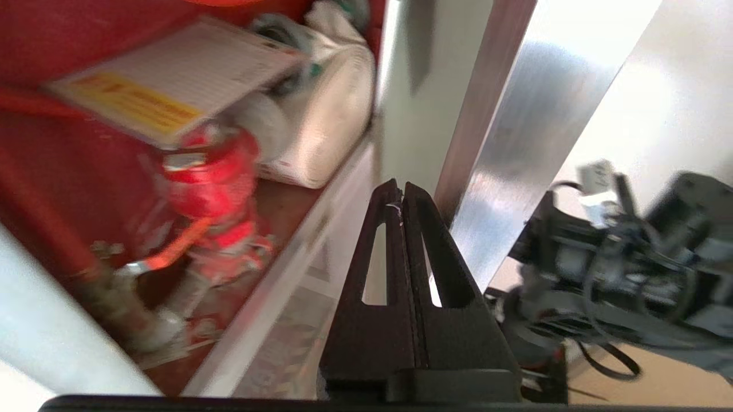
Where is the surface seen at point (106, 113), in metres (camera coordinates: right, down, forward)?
(-0.216, -0.078, 0.311)

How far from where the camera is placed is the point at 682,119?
68.4 centimetres

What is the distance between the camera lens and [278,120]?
486 mm

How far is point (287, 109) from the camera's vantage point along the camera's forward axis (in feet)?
1.82

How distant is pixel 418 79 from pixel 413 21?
10.8cm

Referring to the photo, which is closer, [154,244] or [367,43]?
[154,244]

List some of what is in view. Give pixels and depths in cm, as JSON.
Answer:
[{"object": "red valve", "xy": [212, 183], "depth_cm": 40.1}]

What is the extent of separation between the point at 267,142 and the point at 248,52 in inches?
4.59

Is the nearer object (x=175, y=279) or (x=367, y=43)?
(x=175, y=279)

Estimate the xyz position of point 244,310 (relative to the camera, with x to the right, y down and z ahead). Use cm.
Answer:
(-15.9, 13.7, 49.1)

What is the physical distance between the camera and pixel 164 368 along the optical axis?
17.27 inches

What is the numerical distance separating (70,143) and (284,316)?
0.38 m

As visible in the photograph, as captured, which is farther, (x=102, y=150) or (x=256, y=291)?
(x=256, y=291)

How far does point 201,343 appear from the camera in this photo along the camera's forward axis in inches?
18.29

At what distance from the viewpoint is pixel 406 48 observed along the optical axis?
0.71m

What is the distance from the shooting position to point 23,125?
31.9 cm

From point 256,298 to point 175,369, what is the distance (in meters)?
0.12

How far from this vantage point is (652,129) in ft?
2.32
